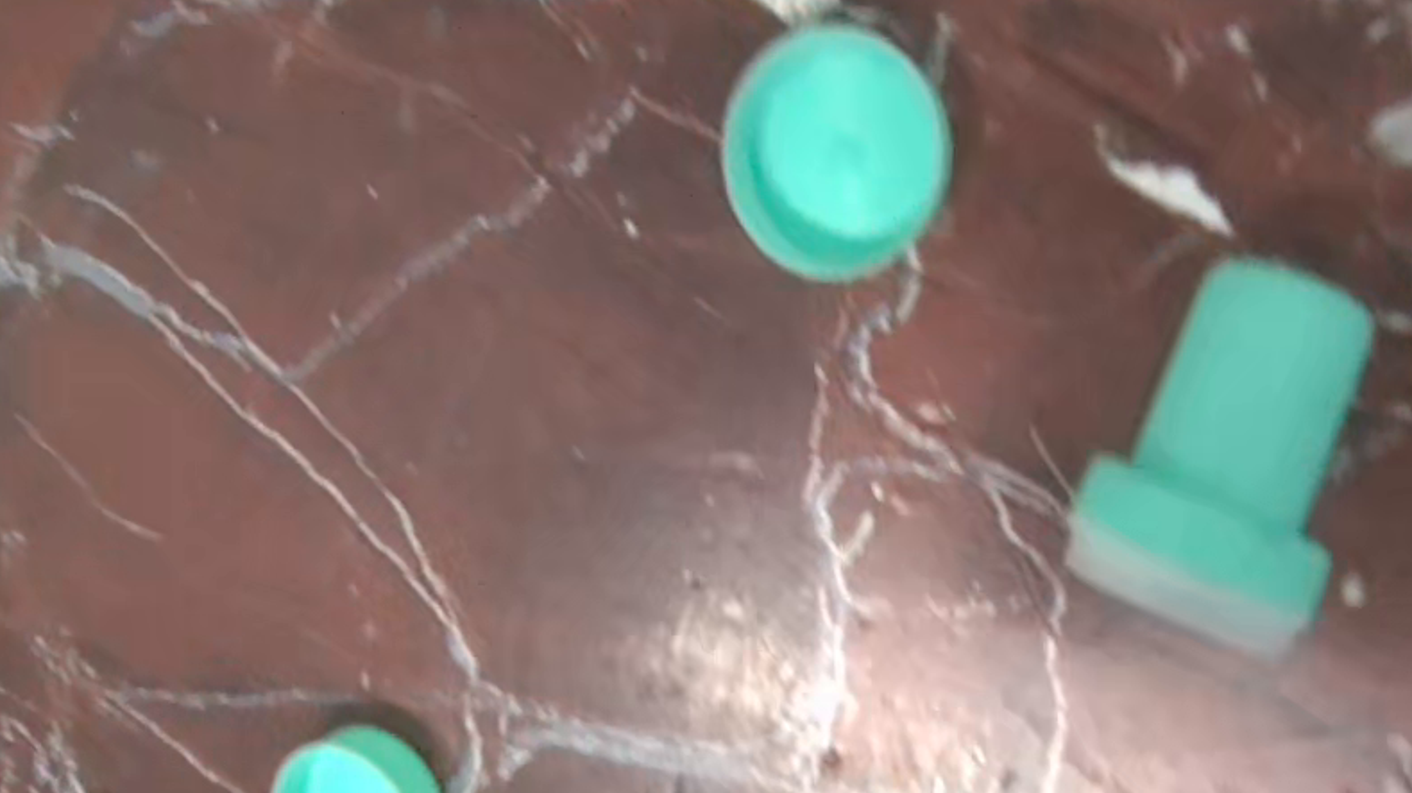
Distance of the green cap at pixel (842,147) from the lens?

The green cap at pixel (842,147) sits about 5.6 inches away.

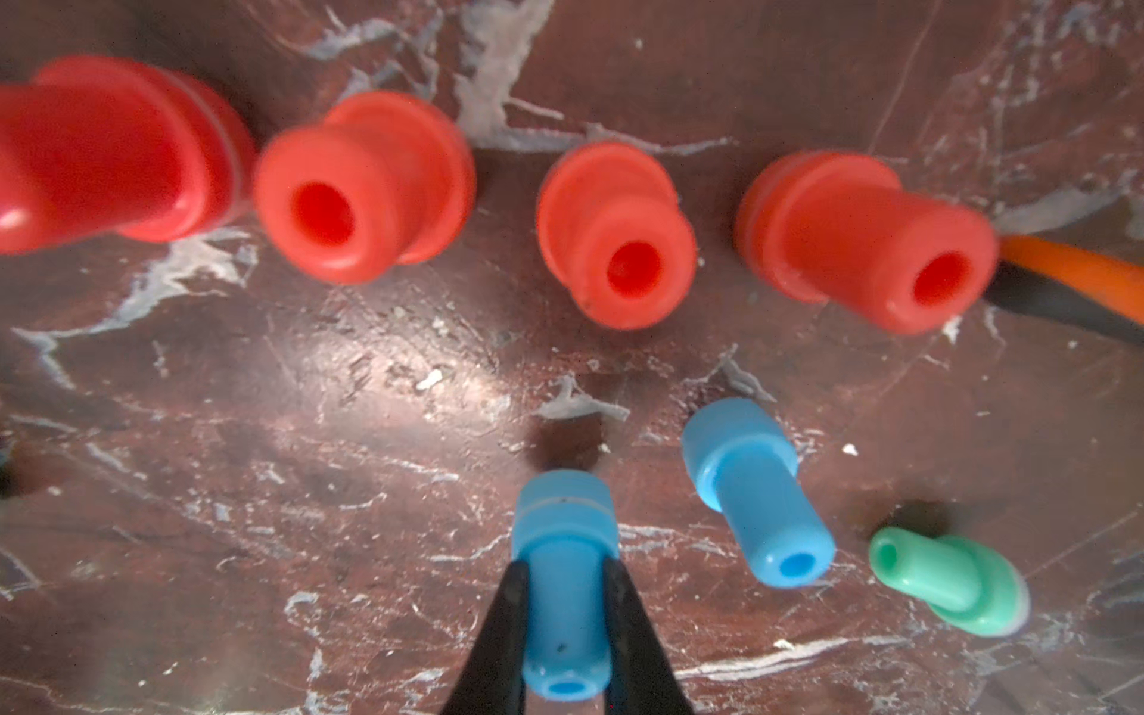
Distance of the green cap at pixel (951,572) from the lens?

The green cap at pixel (951,572) sits about 4.9 inches away.

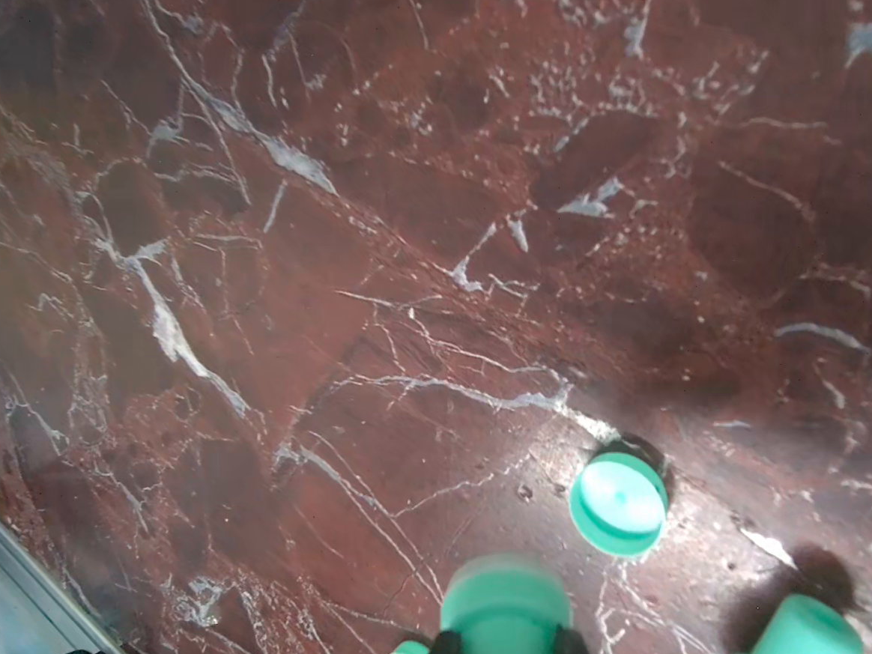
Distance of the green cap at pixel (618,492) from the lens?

The green cap at pixel (618,492) sits about 5.5 inches away.

